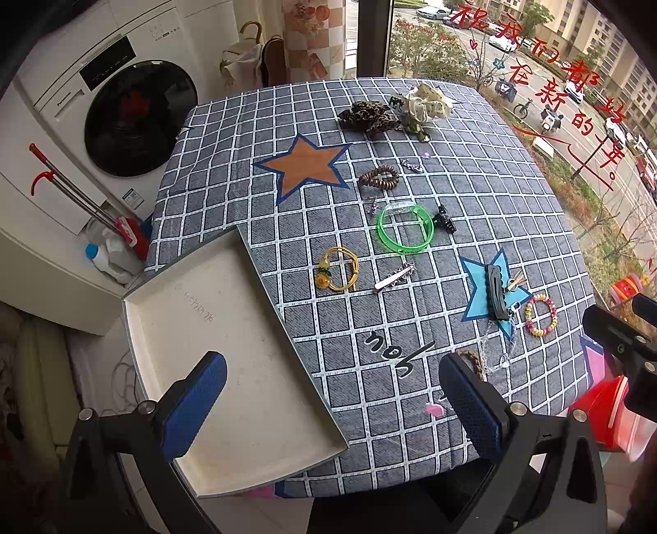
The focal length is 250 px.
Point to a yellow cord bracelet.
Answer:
(339, 275)

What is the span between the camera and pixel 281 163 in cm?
37.6

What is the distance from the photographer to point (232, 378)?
0.269m

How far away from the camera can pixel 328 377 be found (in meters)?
0.273

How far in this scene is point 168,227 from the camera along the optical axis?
1.116 ft

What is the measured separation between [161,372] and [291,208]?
0.297 meters

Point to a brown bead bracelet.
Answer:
[378, 178]

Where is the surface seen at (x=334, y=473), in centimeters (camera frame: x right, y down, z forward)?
(0.4, 22.5, 23.4)

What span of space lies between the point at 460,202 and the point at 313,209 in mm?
228

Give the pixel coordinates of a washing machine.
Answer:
[123,111]

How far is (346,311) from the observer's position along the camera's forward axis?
0.976 ft

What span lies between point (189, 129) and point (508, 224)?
0.654 metres

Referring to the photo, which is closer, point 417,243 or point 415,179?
point 417,243

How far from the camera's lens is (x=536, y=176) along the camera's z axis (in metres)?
0.368

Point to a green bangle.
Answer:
[406, 228]

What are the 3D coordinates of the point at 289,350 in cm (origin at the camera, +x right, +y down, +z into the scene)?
(-4.8, 8.0, 28.0)

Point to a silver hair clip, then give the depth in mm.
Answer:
(393, 277), 299 mm

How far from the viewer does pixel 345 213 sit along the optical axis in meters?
0.340

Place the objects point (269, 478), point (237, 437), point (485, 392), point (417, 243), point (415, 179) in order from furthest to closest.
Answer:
1. point (415, 179)
2. point (417, 243)
3. point (237, 437)
4. point (269, 478)
5. point (485, 392)

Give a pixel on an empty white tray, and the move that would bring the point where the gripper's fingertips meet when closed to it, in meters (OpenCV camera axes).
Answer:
[233, 370], offset (-0.117, 0.073, 0.142)

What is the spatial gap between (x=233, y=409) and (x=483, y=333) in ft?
1.067

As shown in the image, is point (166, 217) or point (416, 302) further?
point (166, 217)

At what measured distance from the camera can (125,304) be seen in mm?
276
